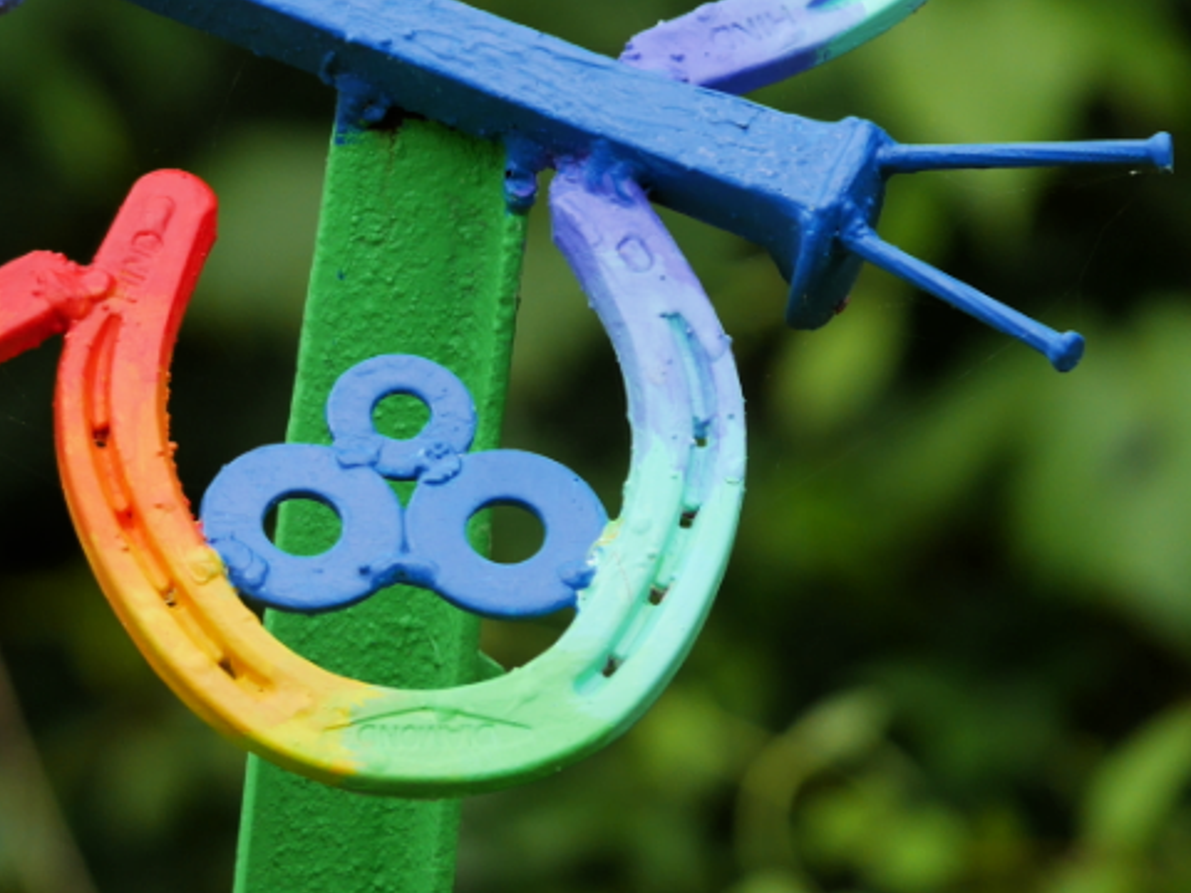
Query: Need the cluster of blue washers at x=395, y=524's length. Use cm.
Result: 6.8 centimetres.
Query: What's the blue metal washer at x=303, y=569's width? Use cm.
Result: Around 3.4 centimetres, I'd say.
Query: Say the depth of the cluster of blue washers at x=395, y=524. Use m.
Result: Approximately 0.641 metres.
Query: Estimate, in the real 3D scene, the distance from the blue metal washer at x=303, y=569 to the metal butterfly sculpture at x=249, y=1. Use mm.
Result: Somewhere around 106 millimetres.
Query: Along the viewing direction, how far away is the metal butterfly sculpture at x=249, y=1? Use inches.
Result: I'd say 26.7 inches.
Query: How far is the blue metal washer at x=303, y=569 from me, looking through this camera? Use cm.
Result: About 63.8 centimetres.
